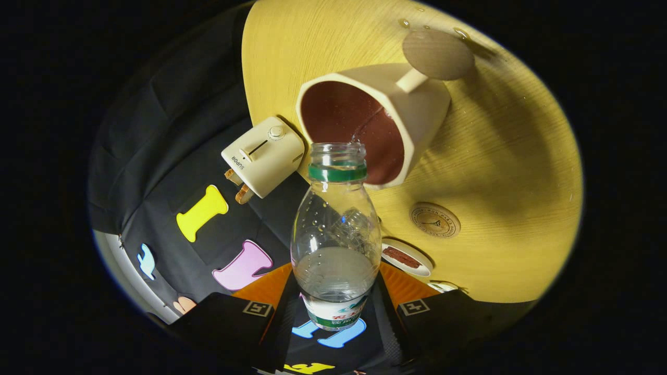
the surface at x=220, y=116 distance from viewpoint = 25.4 in
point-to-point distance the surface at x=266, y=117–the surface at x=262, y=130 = 6.8 in
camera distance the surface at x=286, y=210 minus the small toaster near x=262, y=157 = 12.9 in
